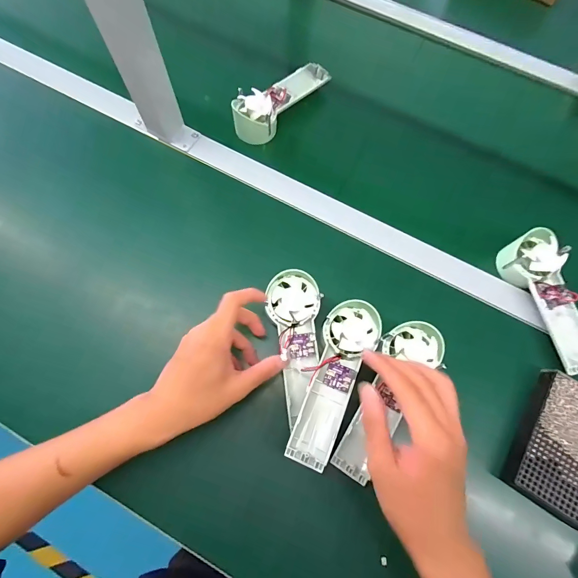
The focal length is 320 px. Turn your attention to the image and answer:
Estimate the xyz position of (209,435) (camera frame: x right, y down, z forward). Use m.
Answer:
(-0.094, 0.174, 0.381)

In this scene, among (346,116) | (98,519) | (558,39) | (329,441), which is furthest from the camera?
(98,519)

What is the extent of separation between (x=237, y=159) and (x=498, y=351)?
0.46 m

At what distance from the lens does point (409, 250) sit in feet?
1.68

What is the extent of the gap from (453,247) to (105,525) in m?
1.25

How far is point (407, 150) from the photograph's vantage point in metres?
0.52

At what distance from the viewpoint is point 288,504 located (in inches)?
14.68

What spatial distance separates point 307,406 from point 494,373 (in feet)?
0.87

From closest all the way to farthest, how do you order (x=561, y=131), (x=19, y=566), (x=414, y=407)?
(x=414, y=407) → (x=561, y=131) → (x=19, y=566)

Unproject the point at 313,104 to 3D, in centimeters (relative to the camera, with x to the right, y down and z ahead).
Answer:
(4.0, -29.7, 51.8)

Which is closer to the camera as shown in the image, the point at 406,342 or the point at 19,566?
the point at 406,342

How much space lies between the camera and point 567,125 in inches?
22.71

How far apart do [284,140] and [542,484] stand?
0.55 metres

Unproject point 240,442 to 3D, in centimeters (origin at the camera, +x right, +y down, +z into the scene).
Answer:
(-5.9, 18.6, 39.0)

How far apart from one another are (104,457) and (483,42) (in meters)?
0.93

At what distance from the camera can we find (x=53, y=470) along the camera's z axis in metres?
0.27

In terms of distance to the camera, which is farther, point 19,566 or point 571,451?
point 19,566

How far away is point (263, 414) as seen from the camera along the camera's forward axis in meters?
0.40

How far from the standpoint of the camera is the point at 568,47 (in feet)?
2.48

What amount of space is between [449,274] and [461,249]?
1.67 inches

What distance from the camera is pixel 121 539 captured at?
39.20 inches

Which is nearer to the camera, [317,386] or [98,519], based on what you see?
[317,386]

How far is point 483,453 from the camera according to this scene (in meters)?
0.39
